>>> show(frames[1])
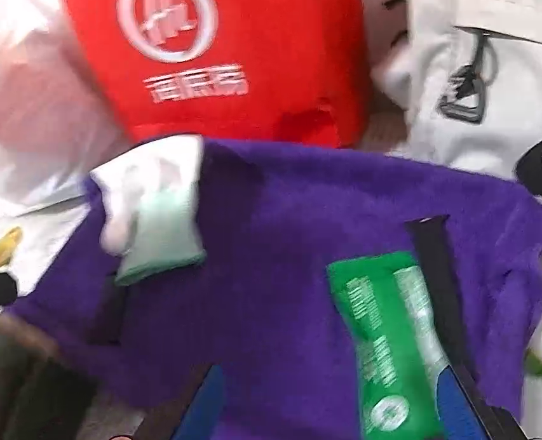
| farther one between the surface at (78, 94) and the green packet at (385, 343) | the surface at (78, 94) |
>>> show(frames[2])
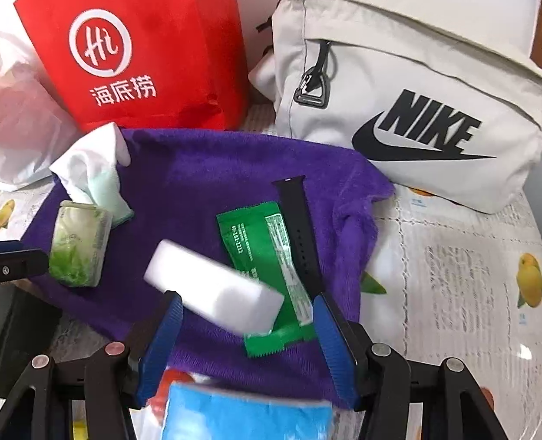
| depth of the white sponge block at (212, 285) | 5.6 inches |
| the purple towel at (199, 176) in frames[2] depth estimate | 10.7 inches |
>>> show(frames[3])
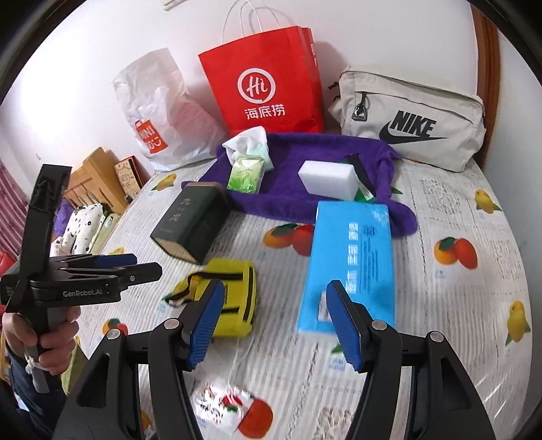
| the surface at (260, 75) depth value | 13.3 inches |
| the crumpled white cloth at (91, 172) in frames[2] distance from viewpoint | 8.8 inches |
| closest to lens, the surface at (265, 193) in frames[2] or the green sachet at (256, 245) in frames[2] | the green sachet at (256, 245) in frames[2] |
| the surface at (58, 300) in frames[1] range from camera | 10.8 inches |
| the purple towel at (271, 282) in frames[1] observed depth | 10.2 inches |
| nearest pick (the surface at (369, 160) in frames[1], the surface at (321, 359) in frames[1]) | the surface at (321, 359) in frames[1] |
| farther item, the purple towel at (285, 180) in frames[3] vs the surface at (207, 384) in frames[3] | the purple towel at (285, 180) in frames[3] |
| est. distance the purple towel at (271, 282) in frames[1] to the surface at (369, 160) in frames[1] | 4.4 inches |
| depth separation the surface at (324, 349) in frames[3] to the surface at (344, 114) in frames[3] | 7.4 inches |
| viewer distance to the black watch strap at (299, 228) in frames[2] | 9.0 inches |
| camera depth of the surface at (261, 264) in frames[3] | 11.1 inches |
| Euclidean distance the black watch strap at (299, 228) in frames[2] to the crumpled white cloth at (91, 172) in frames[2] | 8.4 inches |
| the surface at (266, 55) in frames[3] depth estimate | 11.8 inches |
